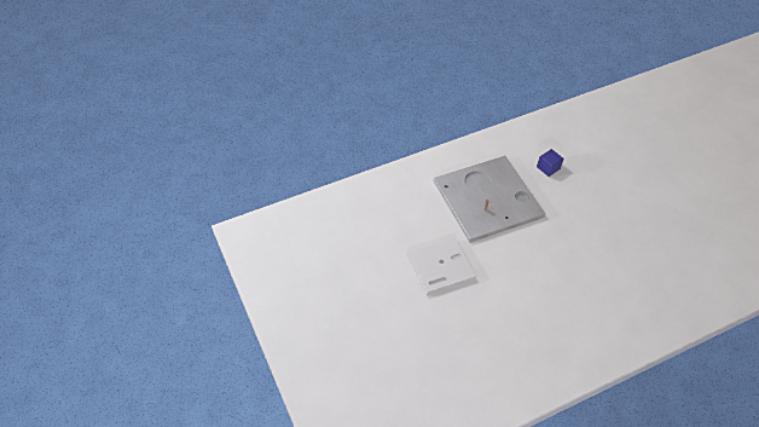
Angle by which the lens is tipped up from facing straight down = 38 degrees
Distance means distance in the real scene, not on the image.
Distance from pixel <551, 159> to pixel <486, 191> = 5.6 in
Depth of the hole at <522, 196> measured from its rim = 0.3 in
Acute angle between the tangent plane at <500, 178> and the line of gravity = 90 degrees
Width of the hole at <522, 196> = 1.0 in
